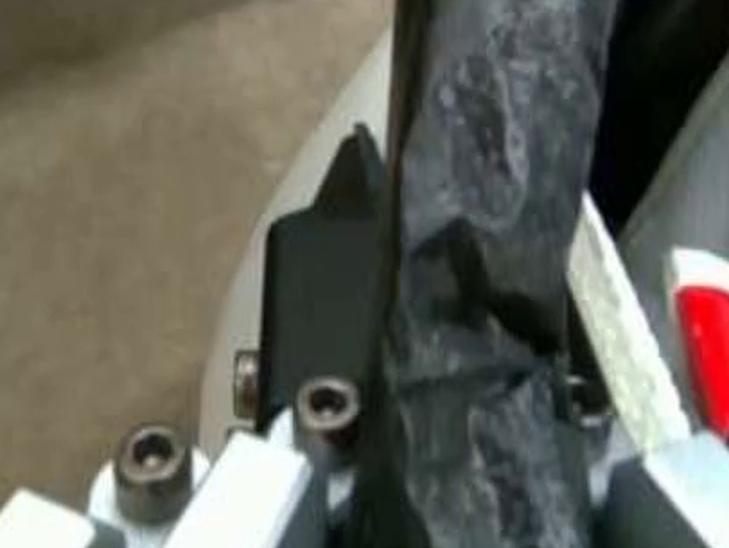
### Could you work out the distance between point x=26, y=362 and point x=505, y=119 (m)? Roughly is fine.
0.39

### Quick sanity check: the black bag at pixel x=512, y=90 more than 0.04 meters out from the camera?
yes

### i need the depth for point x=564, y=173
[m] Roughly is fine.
0.09

